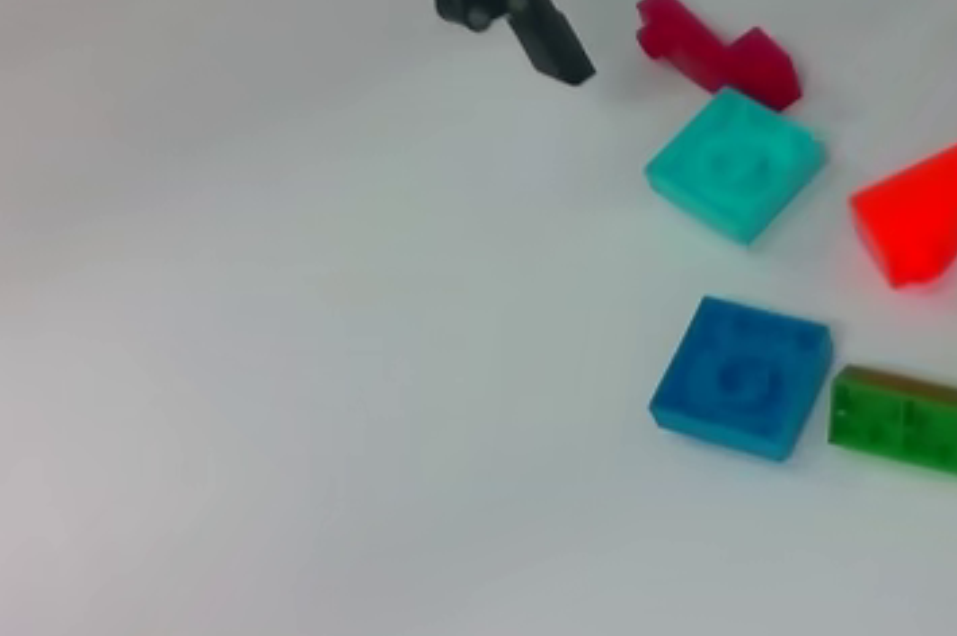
Operator: Pick the item nearer the photo's right edge: the blue block located at column 745, row 375 or the green block located at column 896, row 416? Return JSON.
Robot: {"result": "the green block"}
Operator: Which would be the incorrect pick if the instruction was 'take the one on the left in this view', the red block located at column 920, row 214 or the blue block located at column 745, row 375? Return JSON.
Robot: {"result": "the red block"}
Operator: Stitching this image onto the right end of a panorama, would the red block located at column 920, row 214 sit nearer the stitch line than the far edge? Return JSON.
Robot: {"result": "no"}
